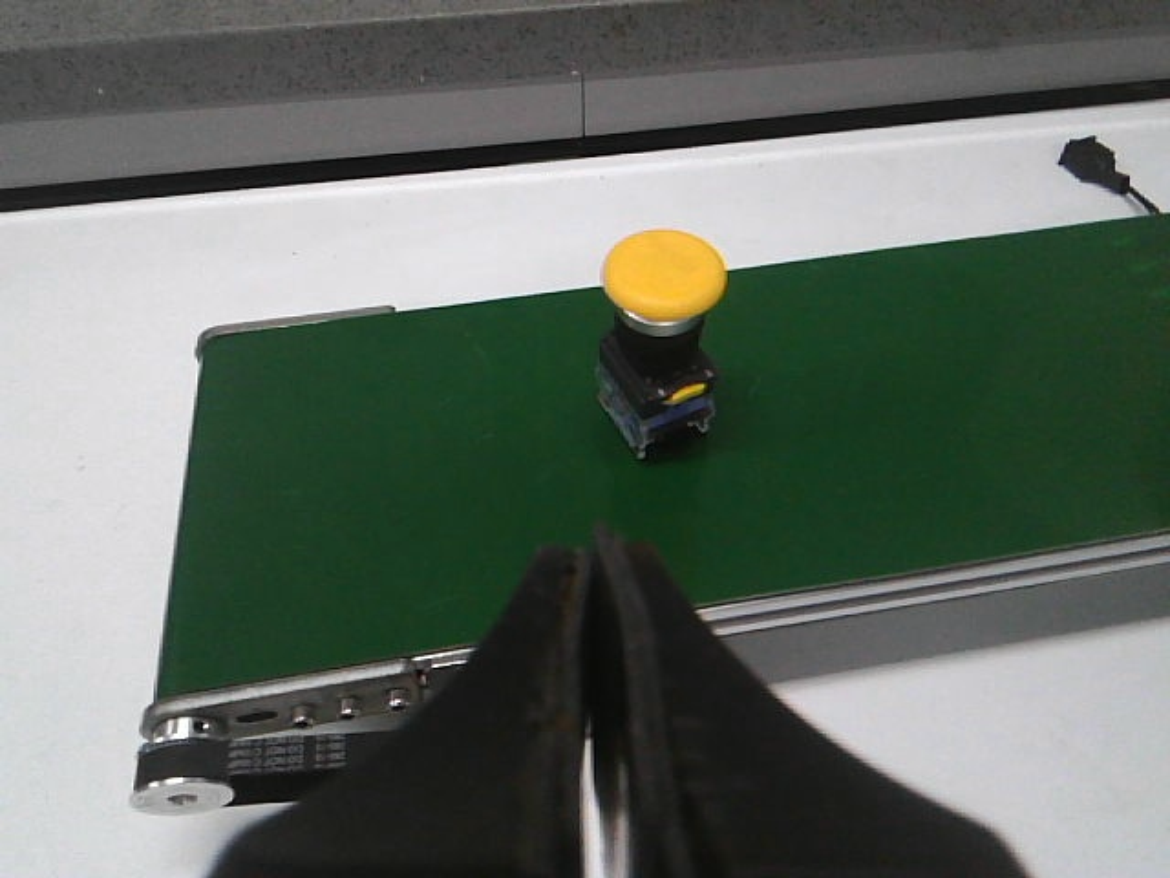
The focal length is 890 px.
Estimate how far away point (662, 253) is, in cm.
26.6
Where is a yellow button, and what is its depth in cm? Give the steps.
Pixel: (664, 275)
Edges: (604, 276), (726, 276)
Span in the image = 726 - 604 = 122 px
Physical span ≈ 3.6 cm
Distance = focal length * physical span / span in the image = 890 * 3.6 / 122 = 26.3 cm
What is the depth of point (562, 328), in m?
0.36
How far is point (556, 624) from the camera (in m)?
0.09
